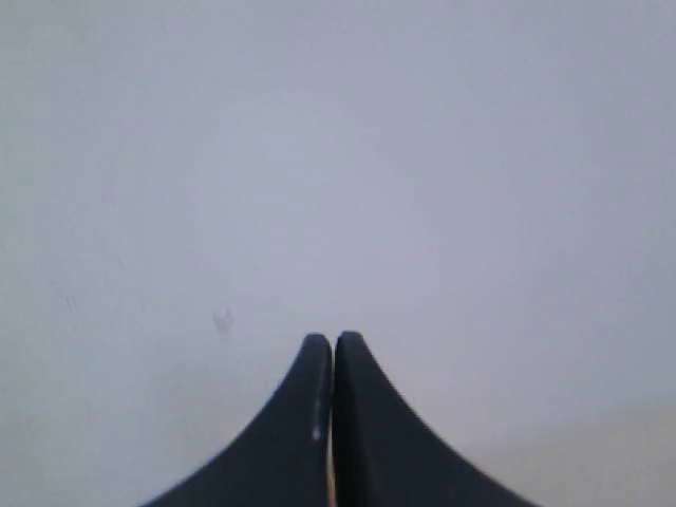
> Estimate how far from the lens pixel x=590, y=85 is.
approx. 484 mm
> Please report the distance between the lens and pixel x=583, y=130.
approx. 485 mm
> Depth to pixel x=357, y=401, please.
approx. 86 mm
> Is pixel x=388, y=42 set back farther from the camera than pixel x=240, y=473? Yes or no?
yes
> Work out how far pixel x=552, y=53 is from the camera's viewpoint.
approx. 483 mm
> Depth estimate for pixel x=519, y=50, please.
approx. 483 mm
